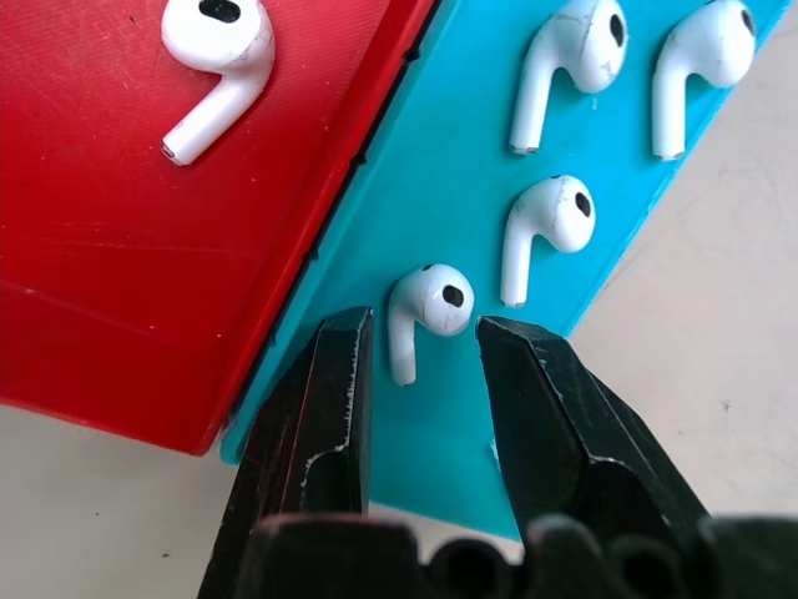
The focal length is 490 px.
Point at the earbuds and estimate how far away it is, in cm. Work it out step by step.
Location: (420, 313)
Edges: (389, 348), (461, 274)
Size in pixels = √((461 − 389)² + (348 − 274)²) = 103 px
Real size ≈ 2.2 cm
Distance = focal length × real size ÷ size in pixels = 490 × 2.2 ÷ 103 = 10.5 cm
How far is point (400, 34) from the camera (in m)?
0.08
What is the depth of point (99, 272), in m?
0.10
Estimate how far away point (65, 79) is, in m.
0.08
